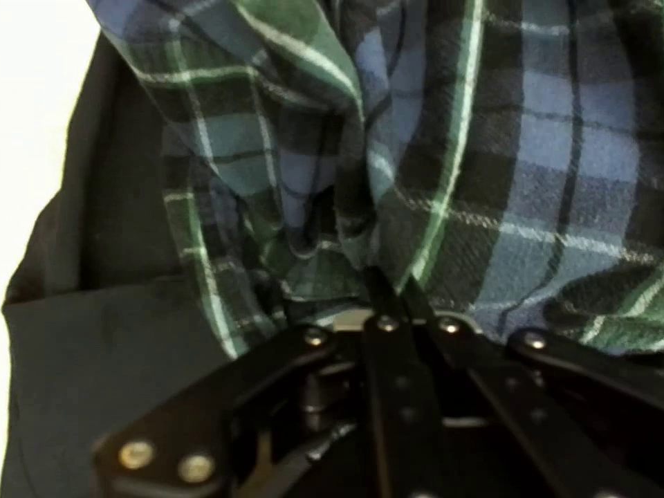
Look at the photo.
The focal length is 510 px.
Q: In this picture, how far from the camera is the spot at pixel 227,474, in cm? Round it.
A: about 9cm
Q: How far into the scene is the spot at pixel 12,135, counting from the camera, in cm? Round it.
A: about 27cm
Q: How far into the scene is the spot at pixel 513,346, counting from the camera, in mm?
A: about 122mm
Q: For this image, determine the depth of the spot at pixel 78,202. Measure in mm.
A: about 256mm
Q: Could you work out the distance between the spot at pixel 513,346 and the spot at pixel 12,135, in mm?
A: about 276mm
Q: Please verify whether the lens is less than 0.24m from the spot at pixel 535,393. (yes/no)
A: yes
